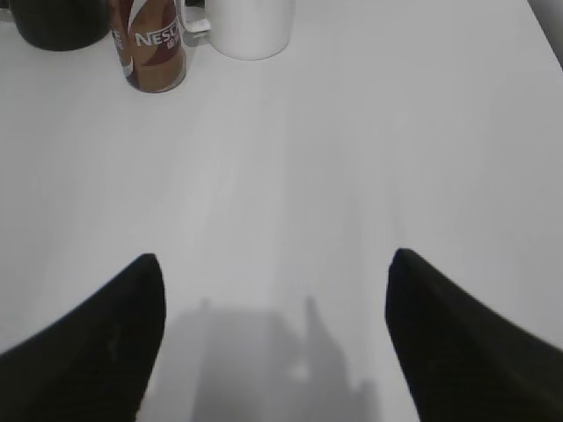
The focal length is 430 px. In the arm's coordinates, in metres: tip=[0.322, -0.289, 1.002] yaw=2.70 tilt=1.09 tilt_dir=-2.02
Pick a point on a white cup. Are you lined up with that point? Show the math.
White cup: pixel (249, 30)
Going straight down, the gripper lands at: (270, 412)
Offset right in the image: about -0.018 m
Offset up in the image: about 0.310 m
Image right, in the arm's axes = (cos(yaw), sin(yaw)) = (cos(2.70), sin(2.70)) = (-0.904, 0.427)
Image up, in the arm's axes = (-sin(yaw), cos(yaw)) = (-0.427, -0.904)
Move = offset right * image right + offset up * image up = -0.018 * (-0.904, 0.427) + 0.310 * (-0.427, -0.904) = (-0.116, -0.288) m
Target = tip + move = (0.322, -0.289) + (-0.116, -0.288) = (0.206, -0.577) m
Length of the move = sqrt((-0.116)^2 + (-0.288)^2) = 0.310 m
Lined up (within 0.02 m)? 0.310 >= 0.02, so no
